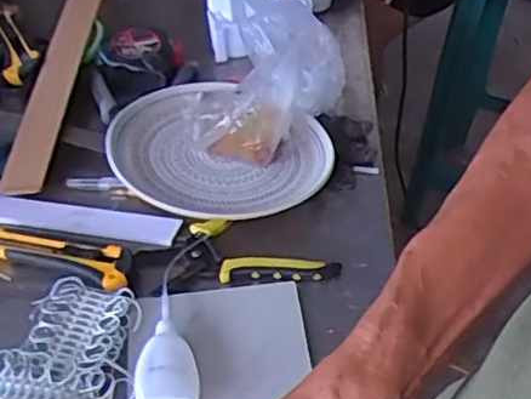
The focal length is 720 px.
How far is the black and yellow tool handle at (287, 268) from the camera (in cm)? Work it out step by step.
Endpoints: (218, 271), (341, 267)
True size ≈ 10.6 cm
Apparent size = √((341 − 218)² + (271 − 267)²) = 123 px
Depth = focal length × true size ÷ apparent size = 720 × 10.6 ÷ 123 = 62.0 cm
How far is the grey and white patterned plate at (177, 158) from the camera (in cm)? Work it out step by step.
Endpoints: (104, 151), (334, 151)
True size ≈ 22.1 cm
Apparent size = 334 − 104 = 230 px
Depth = focal length × true size ÷ apparent size = 720 × 22.1 ÷ 230 = 69.2 cm
